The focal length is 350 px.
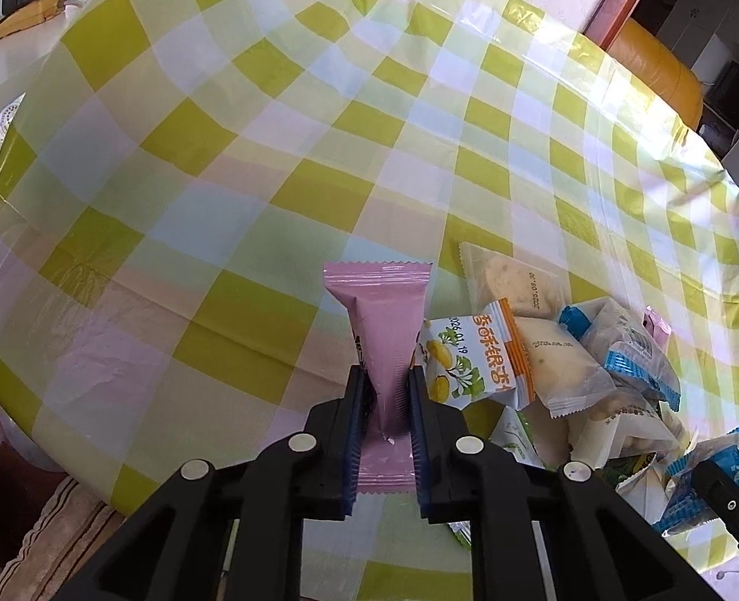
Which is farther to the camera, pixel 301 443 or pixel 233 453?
pixel 233 453

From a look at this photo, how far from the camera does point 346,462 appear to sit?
0.234 ft

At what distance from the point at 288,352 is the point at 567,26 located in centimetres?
56.5

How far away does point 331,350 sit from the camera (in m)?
0.170

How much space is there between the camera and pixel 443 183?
0.267m

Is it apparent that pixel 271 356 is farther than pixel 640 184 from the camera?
No

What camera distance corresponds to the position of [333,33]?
297 millimetres

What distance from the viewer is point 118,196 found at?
0.570 ft

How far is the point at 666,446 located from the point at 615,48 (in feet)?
4.607

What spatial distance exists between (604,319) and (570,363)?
0.056m

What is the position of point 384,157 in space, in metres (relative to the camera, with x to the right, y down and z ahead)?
(0.011, -0.115, 0.265)

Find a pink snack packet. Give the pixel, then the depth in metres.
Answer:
(383, 337), 0.115 metres

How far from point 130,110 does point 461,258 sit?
0.254 m

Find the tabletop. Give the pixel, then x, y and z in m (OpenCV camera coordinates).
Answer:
(250, 153), at (-0.087, -0.105, 0.227)

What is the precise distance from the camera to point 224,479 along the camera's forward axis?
0.068m

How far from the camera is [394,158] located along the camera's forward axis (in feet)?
0.878

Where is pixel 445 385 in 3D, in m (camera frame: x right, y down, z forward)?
(0.034, 0.038, 0.150)

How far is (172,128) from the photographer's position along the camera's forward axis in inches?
7.93

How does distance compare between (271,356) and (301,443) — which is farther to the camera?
(271,356)
